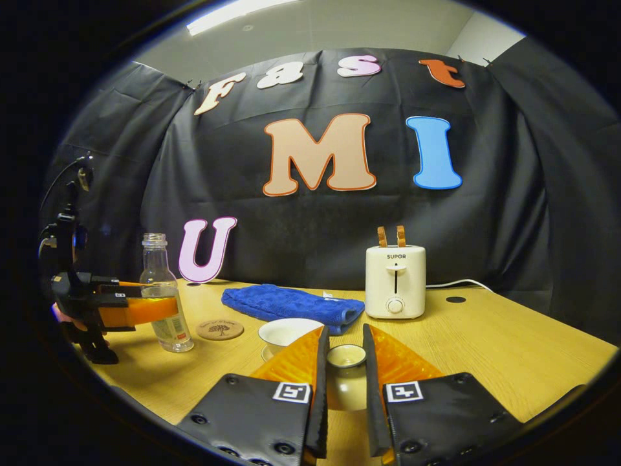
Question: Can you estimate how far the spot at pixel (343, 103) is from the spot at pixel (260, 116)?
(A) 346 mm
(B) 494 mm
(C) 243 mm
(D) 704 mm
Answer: (A) 346 mm

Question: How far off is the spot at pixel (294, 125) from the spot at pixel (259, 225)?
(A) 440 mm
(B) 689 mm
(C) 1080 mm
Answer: (A) 440 mm

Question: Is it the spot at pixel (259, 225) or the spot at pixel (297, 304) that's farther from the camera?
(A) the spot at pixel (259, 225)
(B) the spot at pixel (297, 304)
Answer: (A) the spot at pixel (259, 225)

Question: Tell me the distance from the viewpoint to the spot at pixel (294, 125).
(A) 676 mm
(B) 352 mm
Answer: (A) 676 mm

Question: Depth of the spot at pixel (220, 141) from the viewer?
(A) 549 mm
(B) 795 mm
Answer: (B) 795 mm

